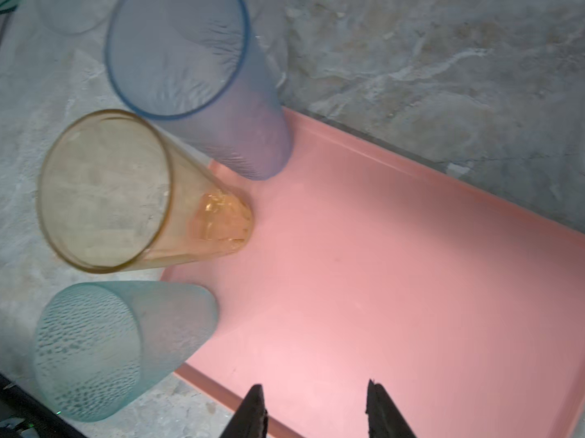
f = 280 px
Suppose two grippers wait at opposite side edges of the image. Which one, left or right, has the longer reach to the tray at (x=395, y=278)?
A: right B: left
B: left
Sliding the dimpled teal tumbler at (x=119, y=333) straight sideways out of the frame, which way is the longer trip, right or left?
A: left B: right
B: right
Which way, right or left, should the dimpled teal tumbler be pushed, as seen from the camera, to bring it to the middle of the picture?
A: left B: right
B: right
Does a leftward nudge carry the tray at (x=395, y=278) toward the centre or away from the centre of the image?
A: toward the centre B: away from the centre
A: toward the centre
